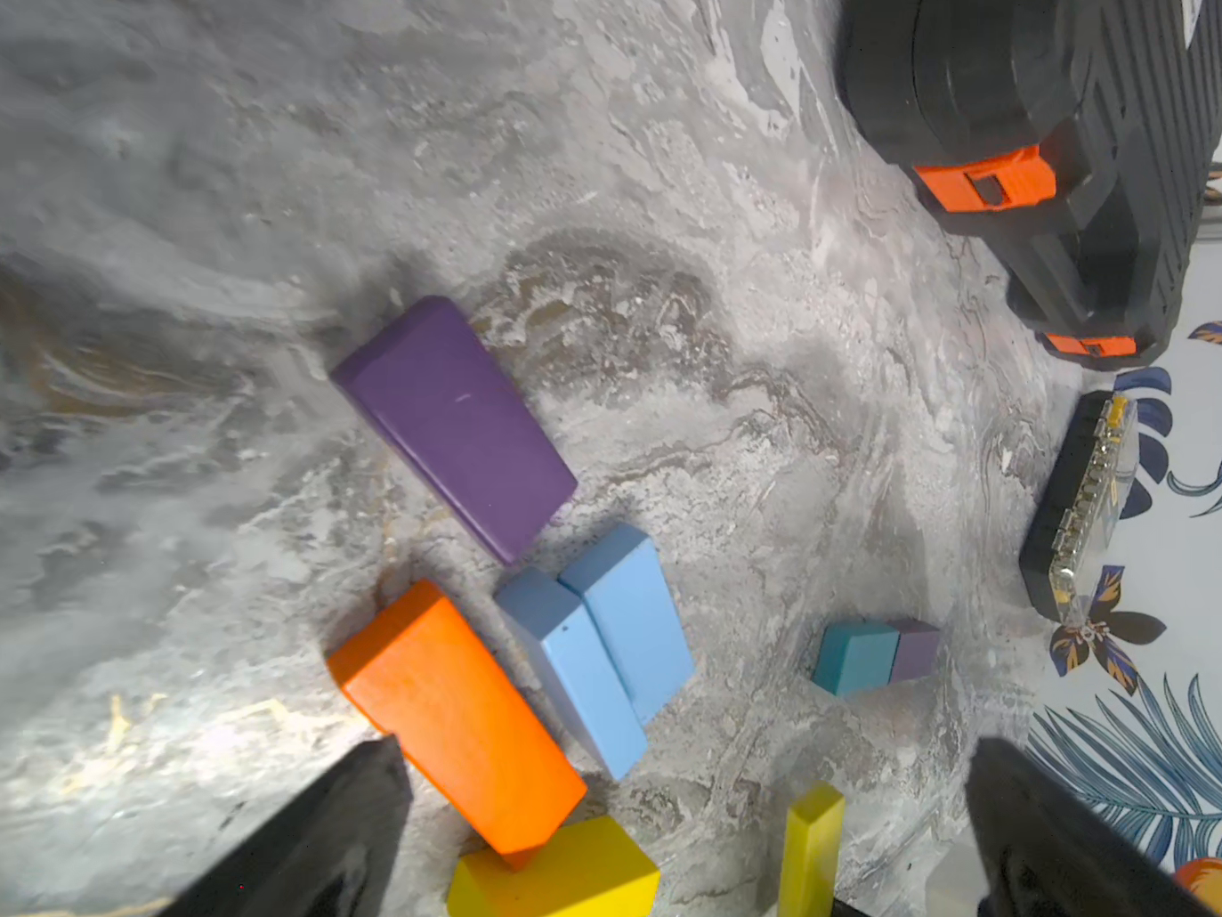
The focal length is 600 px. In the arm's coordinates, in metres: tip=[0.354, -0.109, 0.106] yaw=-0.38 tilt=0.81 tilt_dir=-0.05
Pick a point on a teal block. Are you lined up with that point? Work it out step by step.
Teal block: pixel (855, 660)
Spot straight below the gripper: (440, 580)
Error right in the image: about 0.197 m
Error up in the image: about -0.103 m
Image right, in the arm's axes = (cos(yaw), sin(yaw)) = (cos(-0.38), sin(-0.38)) = (0.929, -0.371)
Image up, in the arm's axes = (-sin(yaw), cos(yaw)) = (0.371, 0.929)
Move = error right * image right + error up * image up = 0.197 * (0.929, -0.371) + (-0.103) * (0.371, 0.929) = (0.145, -0.169) m
Goal = tip + move = (0.354, -0.109) + (0.145, -0.169) = (0.499, -0.278) m
Distance to move = sqrt(0.145^2 + (-0.169)^2) = 0.223 m
Lined up (within 0.02 m)? 0.223 >= 0.02, so no
